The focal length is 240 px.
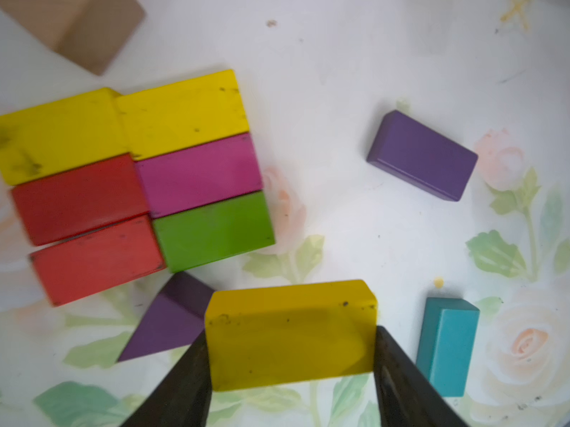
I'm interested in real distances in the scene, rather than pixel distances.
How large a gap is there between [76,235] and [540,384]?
1.125 feet

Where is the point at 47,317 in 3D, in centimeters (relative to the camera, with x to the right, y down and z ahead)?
(-13.8, 5.7, 14.9)

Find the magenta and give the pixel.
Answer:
(199, 173)

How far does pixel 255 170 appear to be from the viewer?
0.13 metres

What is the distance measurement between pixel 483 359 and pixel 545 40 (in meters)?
0.21

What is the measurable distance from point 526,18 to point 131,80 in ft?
0.80

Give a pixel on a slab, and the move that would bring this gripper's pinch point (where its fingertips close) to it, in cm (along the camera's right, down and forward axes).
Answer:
(132,177), offset (-8.3, -6.5, 3.0)

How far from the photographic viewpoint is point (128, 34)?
0.415ft

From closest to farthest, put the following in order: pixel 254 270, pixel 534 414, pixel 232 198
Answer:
pixel 232 198 < pixel 254 270 < pixel 534 414

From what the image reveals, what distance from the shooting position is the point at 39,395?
15.6cm

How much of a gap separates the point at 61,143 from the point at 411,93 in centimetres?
19.5

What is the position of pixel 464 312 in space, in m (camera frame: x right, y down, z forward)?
(0.119, 0.061, 0.154)

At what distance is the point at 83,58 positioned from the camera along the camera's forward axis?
120 mm

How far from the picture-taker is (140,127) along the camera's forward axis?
0.12 metres

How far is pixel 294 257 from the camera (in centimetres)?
15.5

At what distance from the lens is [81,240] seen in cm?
13.0

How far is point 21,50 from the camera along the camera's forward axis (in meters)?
0.13

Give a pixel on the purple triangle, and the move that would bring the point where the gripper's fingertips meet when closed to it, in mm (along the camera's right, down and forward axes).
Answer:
(173,321), offset (-61, 3, 29)

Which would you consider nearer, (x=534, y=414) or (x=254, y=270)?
(x=254, y=270)
